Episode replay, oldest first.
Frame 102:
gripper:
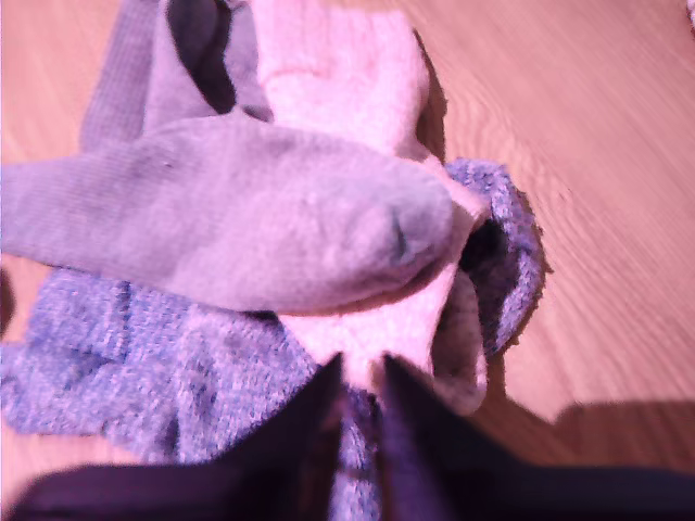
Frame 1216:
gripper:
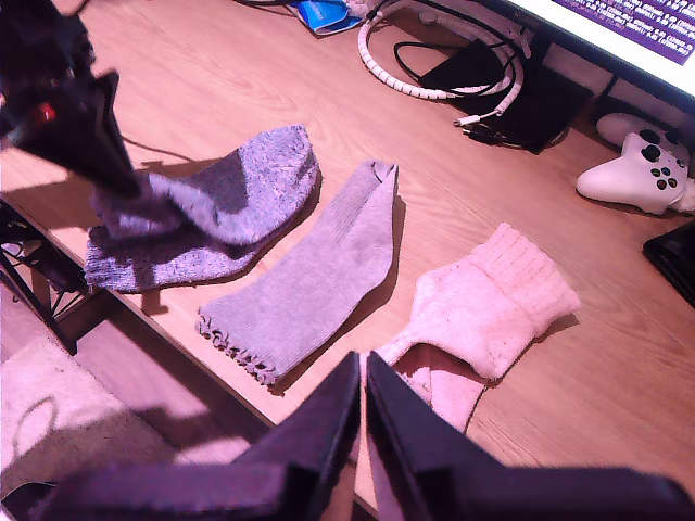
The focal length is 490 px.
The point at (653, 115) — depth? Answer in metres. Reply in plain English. Approximately 0.627 m.
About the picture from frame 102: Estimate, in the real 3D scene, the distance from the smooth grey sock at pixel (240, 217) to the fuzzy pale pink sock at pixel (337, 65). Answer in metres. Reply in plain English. 0.085 m or so.
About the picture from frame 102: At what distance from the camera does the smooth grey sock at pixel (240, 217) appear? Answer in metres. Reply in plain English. The depth is 0.181 m.
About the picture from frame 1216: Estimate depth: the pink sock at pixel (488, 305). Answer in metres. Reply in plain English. I'd say 0.416 m.
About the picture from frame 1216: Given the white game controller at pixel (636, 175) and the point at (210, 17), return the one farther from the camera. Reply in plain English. I think the point at (210, 17).
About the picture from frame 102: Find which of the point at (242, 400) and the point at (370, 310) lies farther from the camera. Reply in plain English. It would be the point at (242, 400).
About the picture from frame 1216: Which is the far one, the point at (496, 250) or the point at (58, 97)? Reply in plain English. The point at (496, 250) is more distant.
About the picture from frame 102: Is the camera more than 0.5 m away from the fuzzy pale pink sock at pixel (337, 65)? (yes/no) no
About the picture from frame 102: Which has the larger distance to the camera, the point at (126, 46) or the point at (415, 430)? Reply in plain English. I think the point at (126, 46).
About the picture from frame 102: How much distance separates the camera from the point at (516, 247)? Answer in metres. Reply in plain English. The depth is 0.172 m.
